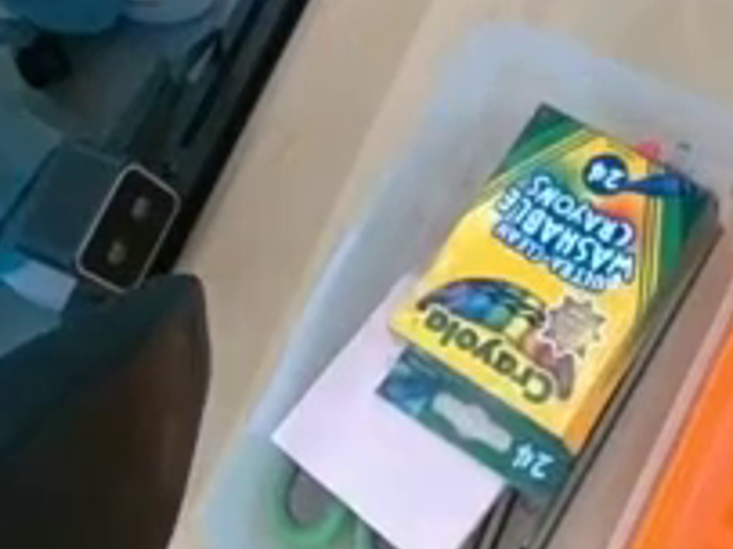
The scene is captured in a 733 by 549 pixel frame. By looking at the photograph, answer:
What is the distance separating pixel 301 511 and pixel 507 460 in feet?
0.25

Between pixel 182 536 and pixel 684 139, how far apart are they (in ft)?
0.77

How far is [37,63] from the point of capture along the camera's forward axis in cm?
138.2

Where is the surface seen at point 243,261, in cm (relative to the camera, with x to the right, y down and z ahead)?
(-4.6, -0.6, 47.7)

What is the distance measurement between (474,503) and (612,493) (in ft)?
0.16

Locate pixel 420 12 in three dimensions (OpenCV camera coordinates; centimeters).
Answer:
(2.3, -10.9, 48.2)

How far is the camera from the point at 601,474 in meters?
0.42

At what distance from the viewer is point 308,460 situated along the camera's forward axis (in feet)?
1.40

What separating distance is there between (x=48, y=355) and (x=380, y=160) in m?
0.39

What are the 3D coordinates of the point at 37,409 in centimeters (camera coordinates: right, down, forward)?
(-2.1, 0.9, 8.3)

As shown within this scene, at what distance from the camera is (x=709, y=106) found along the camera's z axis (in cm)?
43.5

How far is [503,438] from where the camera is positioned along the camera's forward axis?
409 millimetres

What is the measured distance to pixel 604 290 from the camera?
0.39 meters

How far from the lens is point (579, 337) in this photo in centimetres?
38.4

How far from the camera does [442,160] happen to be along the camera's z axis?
1.509 ft

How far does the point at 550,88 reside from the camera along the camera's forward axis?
458 mm
